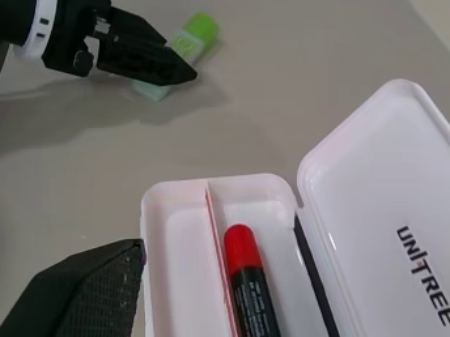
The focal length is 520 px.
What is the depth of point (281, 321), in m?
0.265
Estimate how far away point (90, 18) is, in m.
0.334
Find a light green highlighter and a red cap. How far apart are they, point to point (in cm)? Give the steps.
Light green highlighter: pixel (195, 38), depth ≈ 42.0 cm
Red cap: pixel (241, 247), depth ≈ 27.1 cm
Gap across the image ≈ 16.7 cm
Depth gap = 42.0 − 27.1 = 14.9 cm
Total distance = √(gap across the image² + depth gap²) = √(16.7² + 14.9²) = 22.4 cm
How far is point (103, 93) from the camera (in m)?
0.380
